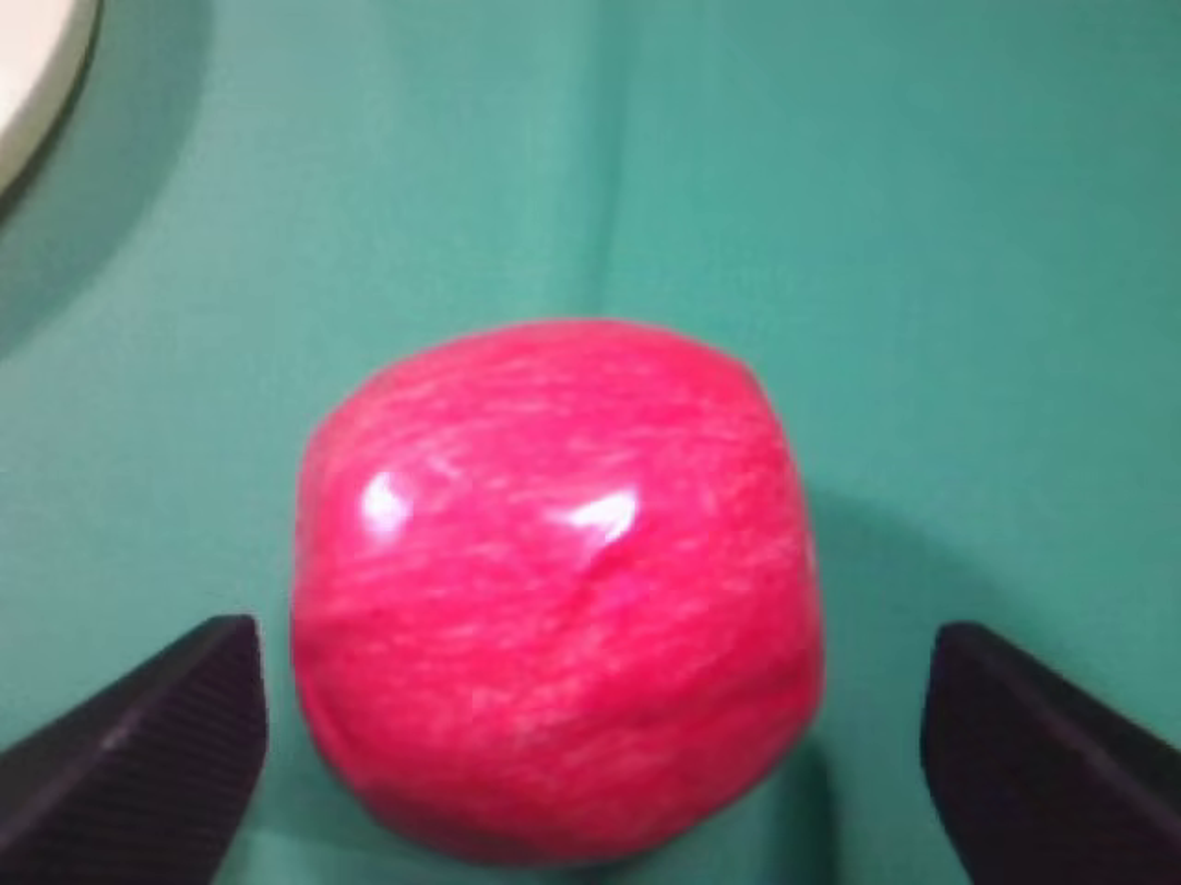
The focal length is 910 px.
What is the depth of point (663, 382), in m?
0.109
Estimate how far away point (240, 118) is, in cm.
20.6
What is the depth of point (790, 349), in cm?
18.6
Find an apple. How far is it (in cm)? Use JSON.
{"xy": [554, 590], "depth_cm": 9.8}
